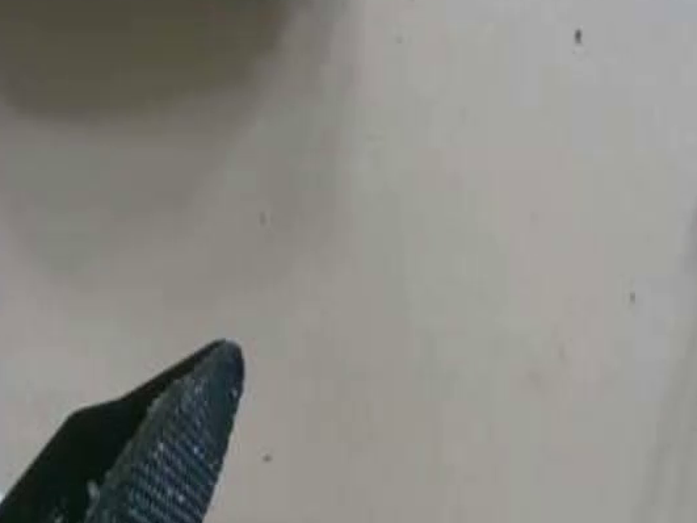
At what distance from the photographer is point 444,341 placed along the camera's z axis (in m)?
0.474

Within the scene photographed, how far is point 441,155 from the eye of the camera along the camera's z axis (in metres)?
0.428

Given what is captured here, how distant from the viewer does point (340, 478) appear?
53.1cm

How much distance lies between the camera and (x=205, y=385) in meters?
0.111

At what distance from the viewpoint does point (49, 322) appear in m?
0.519

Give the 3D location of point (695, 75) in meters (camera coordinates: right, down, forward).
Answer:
(0.218, -0.089, 0.382)

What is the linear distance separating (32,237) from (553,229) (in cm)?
36.9

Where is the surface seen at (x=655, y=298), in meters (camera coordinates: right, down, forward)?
(0.222, 0.020, 0.435)

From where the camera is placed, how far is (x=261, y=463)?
0.538 metres

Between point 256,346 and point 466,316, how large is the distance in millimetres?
160

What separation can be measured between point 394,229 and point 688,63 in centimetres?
20.7

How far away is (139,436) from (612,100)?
14.67 inches

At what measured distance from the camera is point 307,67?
425 millimetres

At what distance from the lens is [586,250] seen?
432 mm

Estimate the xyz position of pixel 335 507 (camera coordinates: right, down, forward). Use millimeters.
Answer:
(-10, 157, 542)

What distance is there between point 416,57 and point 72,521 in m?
0.357

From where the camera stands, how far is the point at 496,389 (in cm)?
48.0
